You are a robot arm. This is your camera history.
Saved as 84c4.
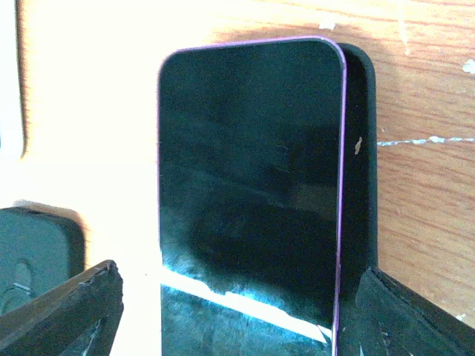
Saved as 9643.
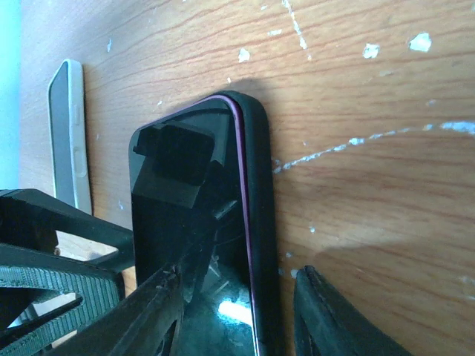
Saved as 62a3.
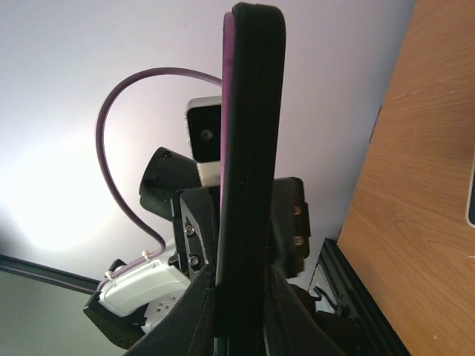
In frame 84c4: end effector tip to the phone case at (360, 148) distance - 0.057 m
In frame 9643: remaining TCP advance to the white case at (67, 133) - 0.166 m
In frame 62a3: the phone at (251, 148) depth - 0.071 m
